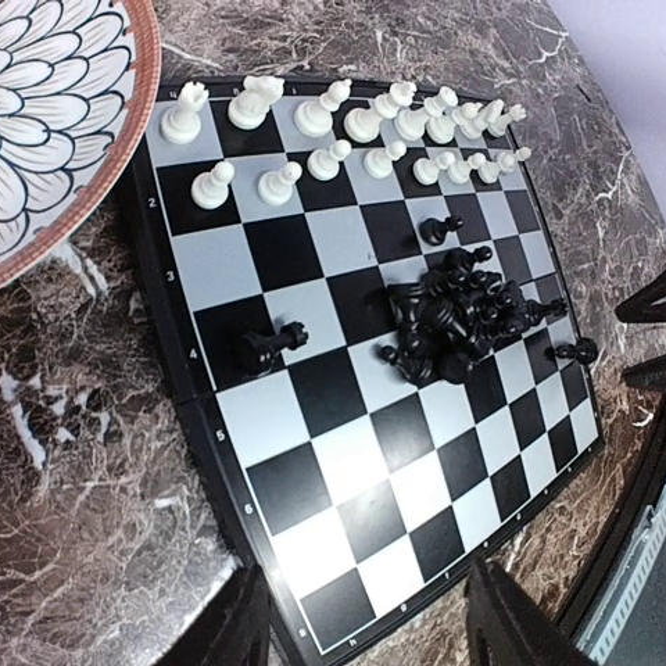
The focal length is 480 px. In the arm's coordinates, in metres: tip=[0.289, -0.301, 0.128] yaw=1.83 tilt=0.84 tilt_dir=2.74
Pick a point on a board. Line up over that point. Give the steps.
Board: pixel (342, 471)
Spot straight below the gripper: (223, 519)
Offset right in the picture ≈ 0.053 m
Offset up in the picture ≈ 0.018 m
Picture right, in the arm's axes = (cos(yaw), sin(yaw)) = (cos(1.83), sin(1.83)) = (-0.256, 0.967)
Picture up, in the arm's axes = (-sin(yaw), cos(yaw)) = (-0.967, -0.256)
Move = offset right * picture right + offset up * picture up = 0.053 * (-0.256, 0.967) + 0.018 * (-0.967, -0.256) = (-0.031, 0.047) m
New position = tip + move = (0.289, -0.301) + (-0.031, 0.047) = (0.258, -0.254) m
Length of the move = sqrt((-0.031)^2 + 0.047^2) = 0.056 m
Lined up before moving (within 0.02 m)? 0.056 >= 0.02, so no
